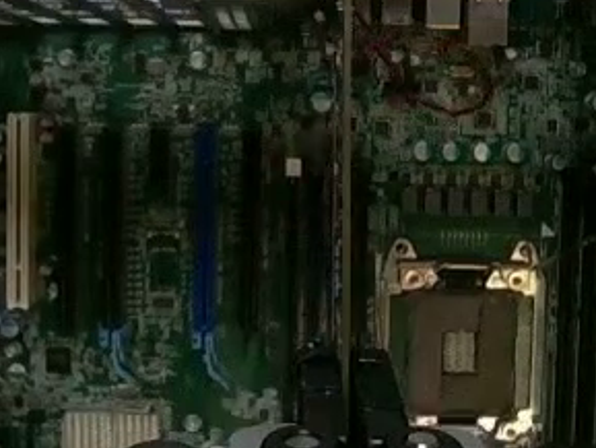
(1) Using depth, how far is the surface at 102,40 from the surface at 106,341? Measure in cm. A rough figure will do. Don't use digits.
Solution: Fourteen centimetres
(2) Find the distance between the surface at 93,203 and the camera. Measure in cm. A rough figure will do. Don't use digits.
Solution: Thirty-six centimetres
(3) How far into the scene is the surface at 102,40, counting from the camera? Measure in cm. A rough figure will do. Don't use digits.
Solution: Thirty-five centimetres
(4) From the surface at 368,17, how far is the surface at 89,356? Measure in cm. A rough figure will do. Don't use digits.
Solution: Twenty centimetres
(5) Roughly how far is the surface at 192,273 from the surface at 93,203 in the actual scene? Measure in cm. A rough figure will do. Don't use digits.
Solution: Five centimetres
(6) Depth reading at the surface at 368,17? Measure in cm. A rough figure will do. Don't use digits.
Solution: Thirty-five centimetres
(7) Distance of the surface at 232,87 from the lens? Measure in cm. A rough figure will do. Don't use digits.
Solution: Thirty-six centimetres
